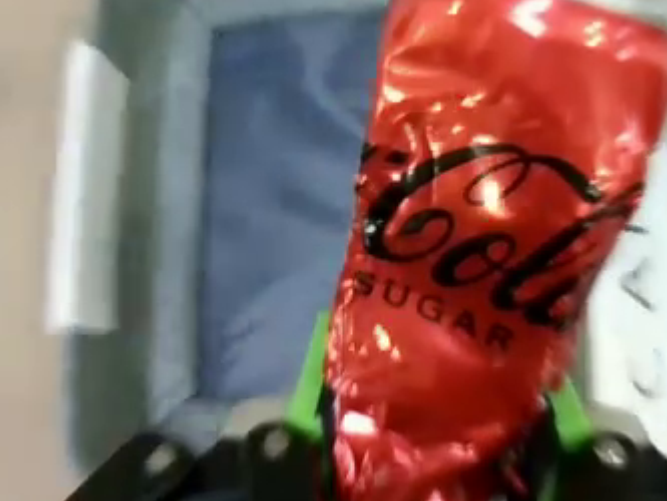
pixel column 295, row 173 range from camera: 16 inches
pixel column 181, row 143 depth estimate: 16 inches
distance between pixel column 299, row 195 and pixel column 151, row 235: 3 inches
